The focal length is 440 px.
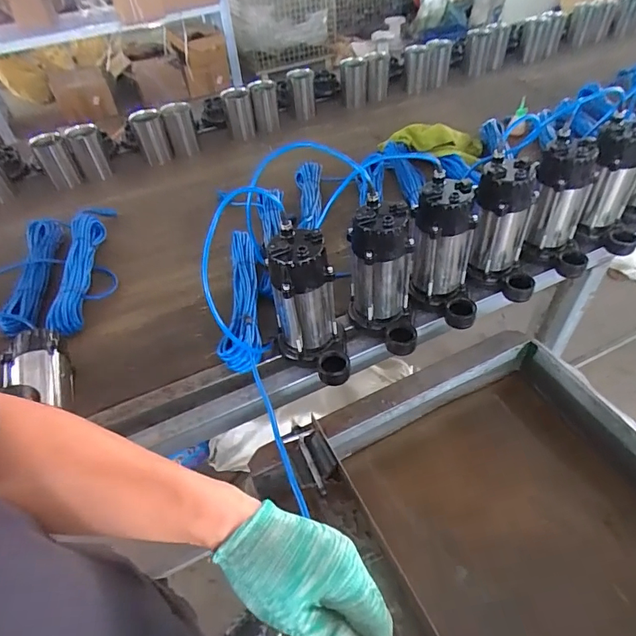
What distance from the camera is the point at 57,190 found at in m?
1.430

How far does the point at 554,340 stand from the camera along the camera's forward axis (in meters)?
1.222

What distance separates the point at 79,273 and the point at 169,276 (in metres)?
0.194

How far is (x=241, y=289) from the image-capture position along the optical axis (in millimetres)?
931

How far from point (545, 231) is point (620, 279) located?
155.2cm

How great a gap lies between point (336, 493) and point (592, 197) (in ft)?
2.569

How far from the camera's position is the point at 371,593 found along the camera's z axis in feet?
1.039

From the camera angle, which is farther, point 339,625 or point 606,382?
point 606,382

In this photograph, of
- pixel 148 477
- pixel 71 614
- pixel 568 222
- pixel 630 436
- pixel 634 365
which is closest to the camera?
pixel 71 614

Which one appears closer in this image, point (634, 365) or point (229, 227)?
point (229, 227)

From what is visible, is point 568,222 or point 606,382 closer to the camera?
point 568,222

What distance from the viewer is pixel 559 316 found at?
3.920ft

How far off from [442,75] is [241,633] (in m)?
1.937

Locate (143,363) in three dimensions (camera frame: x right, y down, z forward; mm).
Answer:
(-342, 89, 860)

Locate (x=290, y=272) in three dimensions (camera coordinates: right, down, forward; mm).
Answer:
(-41, -68, 653)

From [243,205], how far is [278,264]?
1.400 feet

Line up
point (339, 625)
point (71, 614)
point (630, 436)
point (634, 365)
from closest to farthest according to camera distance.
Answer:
point (71, 614) < point (339, 625) < point (630, 436) < point (634, 365)

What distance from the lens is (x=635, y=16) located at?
185.3 cm

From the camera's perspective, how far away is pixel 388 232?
681 mm

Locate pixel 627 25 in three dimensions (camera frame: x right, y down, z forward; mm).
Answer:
(1310, -1240, 1851)

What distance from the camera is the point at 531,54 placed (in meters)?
1.797

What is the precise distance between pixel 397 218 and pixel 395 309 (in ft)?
0.618

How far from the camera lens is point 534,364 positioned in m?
0.836
